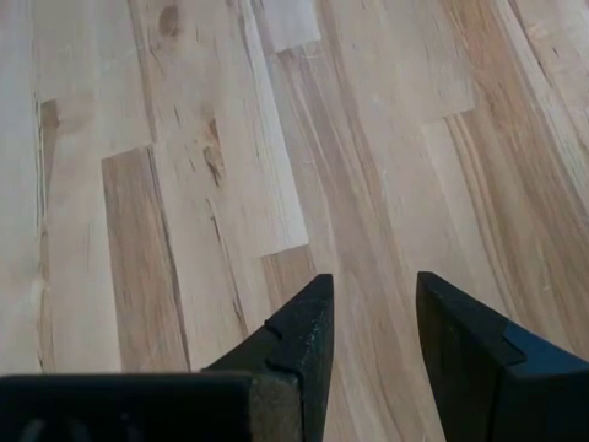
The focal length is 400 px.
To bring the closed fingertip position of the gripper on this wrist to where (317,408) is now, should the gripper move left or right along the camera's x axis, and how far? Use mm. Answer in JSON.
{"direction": "left", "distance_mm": 18}

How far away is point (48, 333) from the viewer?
27.4 cm

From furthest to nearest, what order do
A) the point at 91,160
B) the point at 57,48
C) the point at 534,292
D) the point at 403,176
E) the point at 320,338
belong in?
the point at 57,48 → the point at 91,160 → the point at 403,176 → the point at 534,292 → the point at 320,338

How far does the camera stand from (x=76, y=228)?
29.0 centimetres

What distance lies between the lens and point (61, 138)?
31.4cm

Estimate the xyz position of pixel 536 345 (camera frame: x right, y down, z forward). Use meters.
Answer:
(0.041, 0.021, 0.062)

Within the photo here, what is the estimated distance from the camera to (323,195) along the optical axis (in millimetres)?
255

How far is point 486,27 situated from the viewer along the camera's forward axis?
0.853 ft

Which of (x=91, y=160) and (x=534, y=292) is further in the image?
(x=91, y=160)

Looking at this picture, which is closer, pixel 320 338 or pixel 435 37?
pixel 320 338

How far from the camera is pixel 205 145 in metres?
0.284

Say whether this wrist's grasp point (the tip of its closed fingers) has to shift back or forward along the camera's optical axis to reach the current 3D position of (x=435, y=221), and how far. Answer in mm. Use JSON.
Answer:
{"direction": "forward", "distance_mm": 127}

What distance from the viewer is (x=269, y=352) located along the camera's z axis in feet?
0.213

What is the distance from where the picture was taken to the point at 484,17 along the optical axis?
0.860 feet

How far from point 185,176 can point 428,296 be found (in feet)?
0.735

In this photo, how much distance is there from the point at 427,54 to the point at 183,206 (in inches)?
7.71

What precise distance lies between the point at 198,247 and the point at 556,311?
0.218 metres

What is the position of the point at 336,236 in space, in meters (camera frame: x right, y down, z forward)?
(0.027, 0.009, 0.247)

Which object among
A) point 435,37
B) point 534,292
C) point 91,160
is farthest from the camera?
point 91,160

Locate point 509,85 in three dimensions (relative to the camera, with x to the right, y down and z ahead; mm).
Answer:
(141, -89, 246)

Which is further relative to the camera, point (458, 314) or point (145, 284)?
point (145, 284)

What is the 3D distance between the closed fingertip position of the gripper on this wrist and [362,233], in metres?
0.138

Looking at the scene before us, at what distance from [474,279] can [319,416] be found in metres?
0.174

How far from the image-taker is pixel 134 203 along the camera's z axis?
0.285 m

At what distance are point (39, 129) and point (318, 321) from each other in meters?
0.325

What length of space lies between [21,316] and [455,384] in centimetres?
29.7

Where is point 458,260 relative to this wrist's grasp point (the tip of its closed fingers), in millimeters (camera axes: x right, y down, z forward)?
(74, 5, 119)
